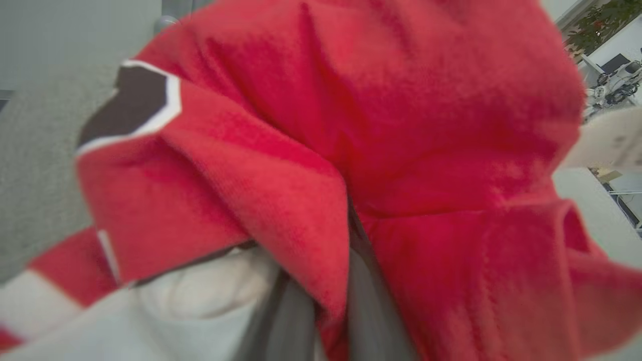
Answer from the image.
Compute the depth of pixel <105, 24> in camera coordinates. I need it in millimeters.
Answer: 323
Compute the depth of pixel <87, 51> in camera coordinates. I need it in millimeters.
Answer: 341
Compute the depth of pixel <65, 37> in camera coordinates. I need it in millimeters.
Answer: 315
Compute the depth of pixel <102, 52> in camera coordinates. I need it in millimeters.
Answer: 350
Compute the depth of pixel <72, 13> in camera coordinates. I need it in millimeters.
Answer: 297
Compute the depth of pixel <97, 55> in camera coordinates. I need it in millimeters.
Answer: 351
